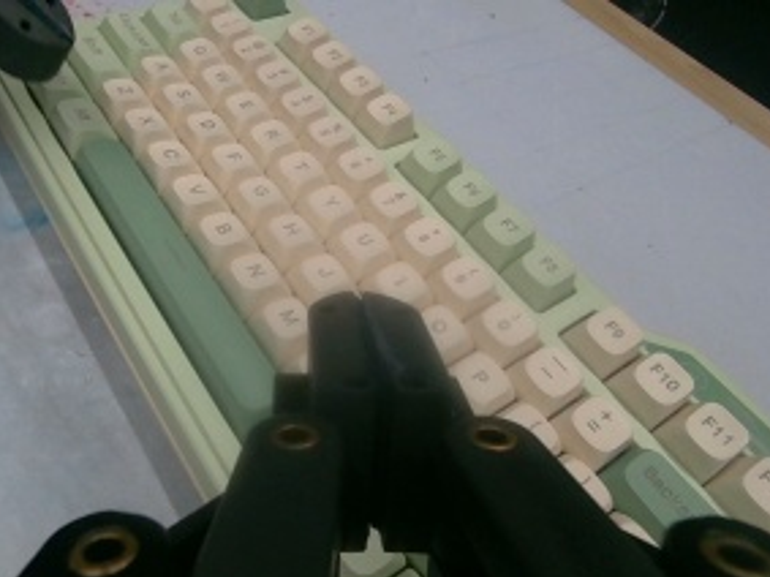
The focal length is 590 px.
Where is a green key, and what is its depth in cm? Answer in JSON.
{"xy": [232, 363], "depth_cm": 15.9}
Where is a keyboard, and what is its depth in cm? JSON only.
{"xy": [251, 186], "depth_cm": 19.6}
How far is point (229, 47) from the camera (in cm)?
24.1
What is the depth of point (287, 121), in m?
0.22
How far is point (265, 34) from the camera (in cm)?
25.8
